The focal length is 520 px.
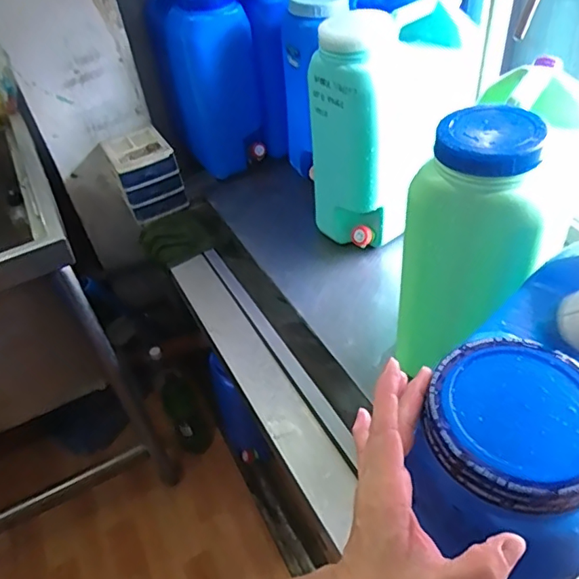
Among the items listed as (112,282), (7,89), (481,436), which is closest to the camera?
(481,436)

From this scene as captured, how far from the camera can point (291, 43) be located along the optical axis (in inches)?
44.79

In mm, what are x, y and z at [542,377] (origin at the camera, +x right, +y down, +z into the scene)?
(176, 62, 363)

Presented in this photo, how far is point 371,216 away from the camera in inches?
41.87

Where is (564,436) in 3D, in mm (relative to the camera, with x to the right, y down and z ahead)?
(176, 94, 333)

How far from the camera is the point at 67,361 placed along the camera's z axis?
3.444 ft

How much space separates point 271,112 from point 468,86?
481 mm

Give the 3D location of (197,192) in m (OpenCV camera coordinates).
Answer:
(-0.250, -0.263, 1.412)

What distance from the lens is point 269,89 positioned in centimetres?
130.4

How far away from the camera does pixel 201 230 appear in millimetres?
1285

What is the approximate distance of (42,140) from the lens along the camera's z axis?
124.2 centimetres

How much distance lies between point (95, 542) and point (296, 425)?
0.98 m

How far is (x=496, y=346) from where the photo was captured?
1.256ft

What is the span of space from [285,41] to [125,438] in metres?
1.16

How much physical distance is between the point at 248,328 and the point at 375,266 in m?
0.30

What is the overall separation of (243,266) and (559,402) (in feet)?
3.10

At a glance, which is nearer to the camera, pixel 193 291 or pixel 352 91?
pixel 352 91

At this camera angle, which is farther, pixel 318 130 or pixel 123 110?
pixel 123 110

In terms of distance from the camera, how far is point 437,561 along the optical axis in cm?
29.1

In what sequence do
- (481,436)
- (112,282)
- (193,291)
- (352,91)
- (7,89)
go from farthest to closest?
(112,282)
(7,89)
(193,291)
(352,91)
(481,436)

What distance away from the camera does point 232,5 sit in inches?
45.60

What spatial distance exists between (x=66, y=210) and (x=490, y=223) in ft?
3.73

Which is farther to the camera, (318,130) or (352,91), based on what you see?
(318,130)
